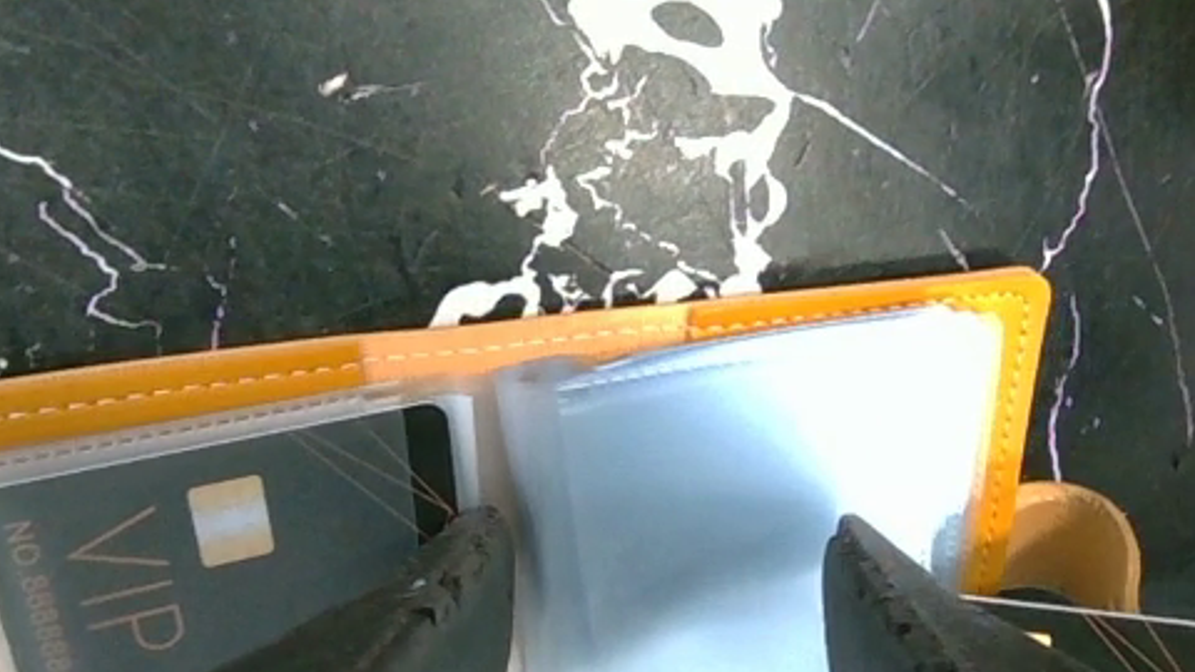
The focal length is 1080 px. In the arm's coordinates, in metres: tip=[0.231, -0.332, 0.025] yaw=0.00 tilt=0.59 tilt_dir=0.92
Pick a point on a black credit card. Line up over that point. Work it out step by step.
Black credit card: at (165, 558)
Spot straight below the gripper: (660, 534)
Offset right in the image ≈ -0.061 m
Offset up in the image ≈ 0.010 m, ignoring height (the point only appears below the landing spot because of the viewpoint)
Image right, in the arm's axes = (cos(yaw), sin(yaw)) = (cos(0.00), sin(0.00)) = (1.000, 0.000)
Image up, in the arm's axes = (-sin(yaw), cos(yaw)) = (0.000, 1.000)
Move = offset right × image right + offset up × image up = -0.061 × (1.000, 0.000) + 0.010 × (0.000, 1.000) = (-0.061, 0.010) m
Goal = tip + move = (0.231, -0.332) + (-0.061, 0.010) = (0.170, -0.322) m
Distance to move = √((-0.061)² + 0.010²) = 0.062 m
Lined up before moving (within 0.02 m)? 0.062 ≥ 0.02, so no
